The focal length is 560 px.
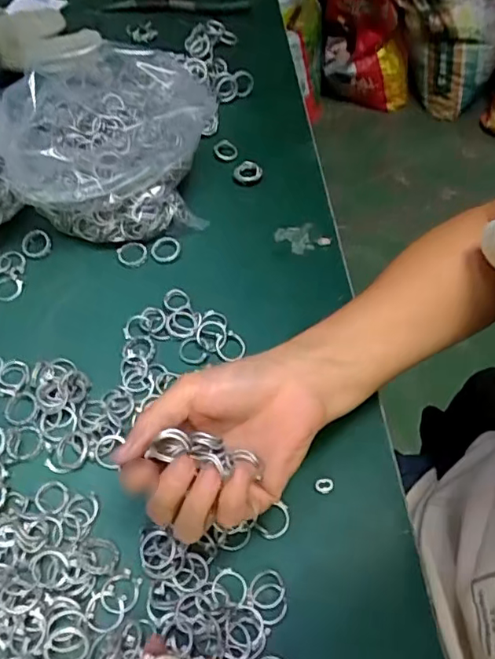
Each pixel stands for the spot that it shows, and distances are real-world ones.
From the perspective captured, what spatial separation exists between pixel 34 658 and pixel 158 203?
326mm

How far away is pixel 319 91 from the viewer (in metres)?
1.700

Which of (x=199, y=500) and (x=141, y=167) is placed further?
(x=141, y=167)

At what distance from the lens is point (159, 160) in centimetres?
44.4

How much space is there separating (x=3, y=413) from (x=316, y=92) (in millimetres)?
1552

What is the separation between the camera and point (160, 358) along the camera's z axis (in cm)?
40.9

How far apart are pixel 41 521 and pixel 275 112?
0.434m

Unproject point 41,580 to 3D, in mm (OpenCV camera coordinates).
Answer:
(-119, 146, 326)

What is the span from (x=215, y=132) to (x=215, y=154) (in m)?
0.035

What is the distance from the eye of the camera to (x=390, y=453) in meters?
0.360

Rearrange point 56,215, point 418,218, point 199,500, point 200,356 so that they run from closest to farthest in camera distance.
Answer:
point 199,500 → point 200,356 → point 56,215 → point 418,218

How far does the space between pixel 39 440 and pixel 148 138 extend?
0.249 m

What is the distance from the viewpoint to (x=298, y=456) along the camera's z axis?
0.301 metres

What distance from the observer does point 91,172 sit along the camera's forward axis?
16.95 inches

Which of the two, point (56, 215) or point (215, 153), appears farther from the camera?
point (215, 153)

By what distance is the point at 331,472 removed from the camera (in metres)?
0.359

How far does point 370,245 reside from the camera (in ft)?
4.522

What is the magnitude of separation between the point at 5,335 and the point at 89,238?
0.103 m

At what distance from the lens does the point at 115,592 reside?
1.067 feet

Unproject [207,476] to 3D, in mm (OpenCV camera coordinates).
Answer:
(-19, 71, 269)

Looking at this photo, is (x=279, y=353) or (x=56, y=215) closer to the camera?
(x=279, y=353)

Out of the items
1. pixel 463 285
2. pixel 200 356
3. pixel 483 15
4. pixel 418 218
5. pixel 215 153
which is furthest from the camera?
pixel 483 15

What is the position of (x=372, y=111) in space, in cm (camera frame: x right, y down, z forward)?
(38.1, -66.9, 172.9)
